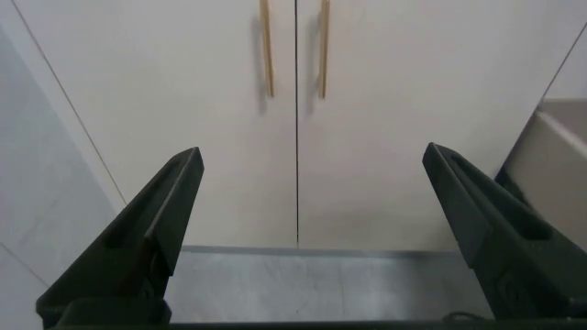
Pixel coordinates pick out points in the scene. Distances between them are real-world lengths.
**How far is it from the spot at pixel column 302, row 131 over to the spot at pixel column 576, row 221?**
Roughly 434 millimetres

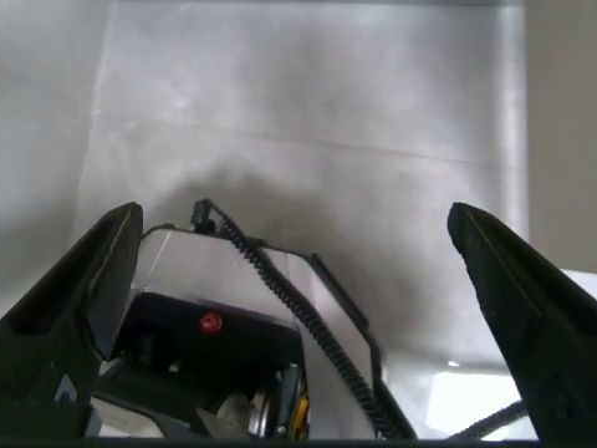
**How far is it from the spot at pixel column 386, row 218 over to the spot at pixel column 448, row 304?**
Roughly 180 millimetres

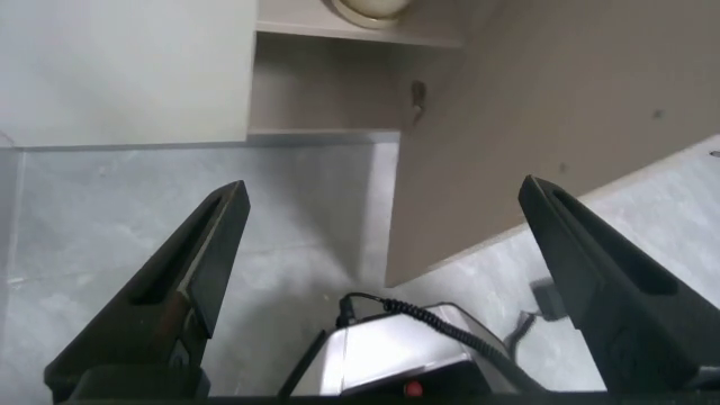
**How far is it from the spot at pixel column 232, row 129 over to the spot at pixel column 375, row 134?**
Roughly 369 millimetres

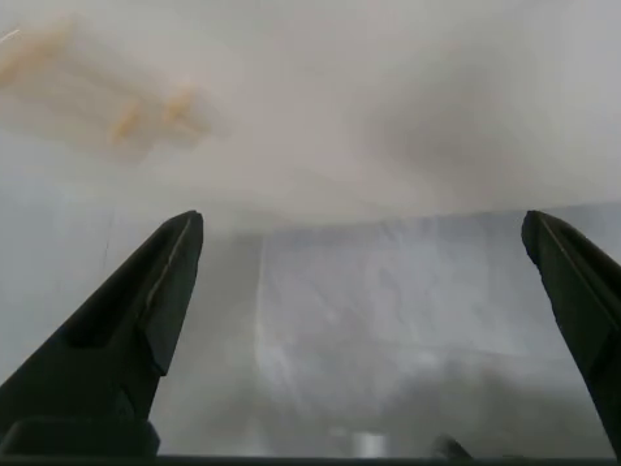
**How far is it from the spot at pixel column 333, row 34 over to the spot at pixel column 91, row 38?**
Roughly 143 millimetres

